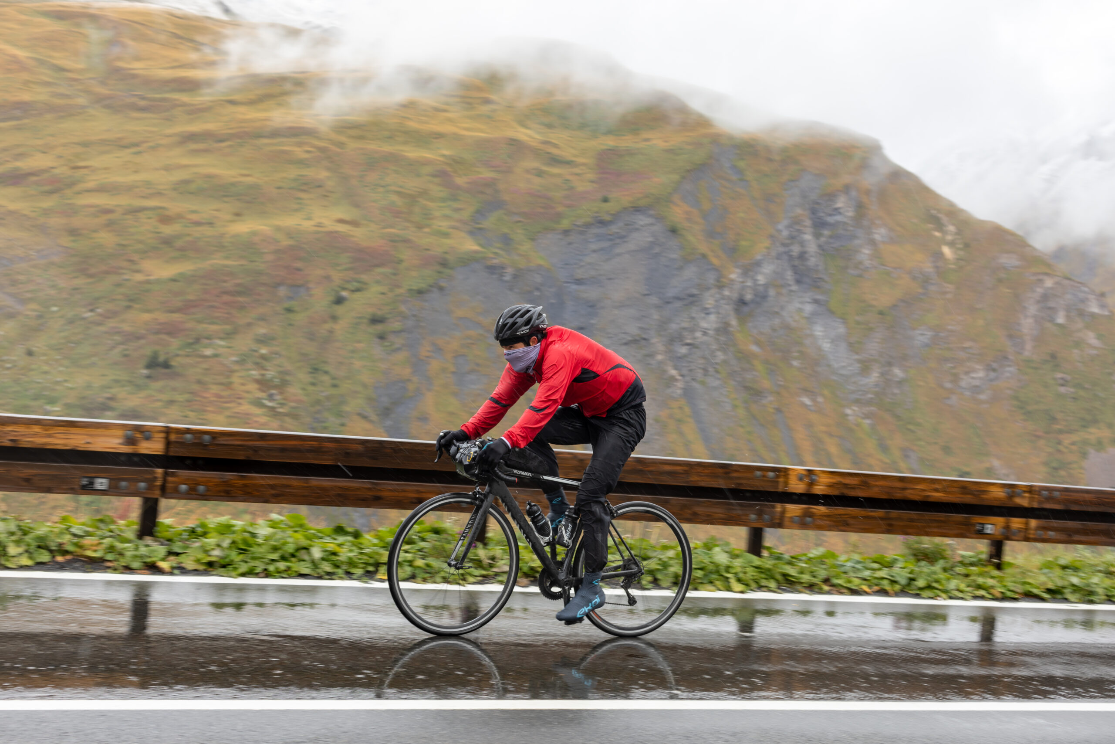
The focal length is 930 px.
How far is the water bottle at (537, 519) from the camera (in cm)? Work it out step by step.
Edge pixels: (527, 501), (550, 539)
True span ≈ 25.3 cm
Span in pixels = √((550 − 527)² + (539 − 501)²) = 44 px
Depth = focal length × true span ÷ span in pixels = 930 × 25.3 ÷ 44 = 534.8 cm
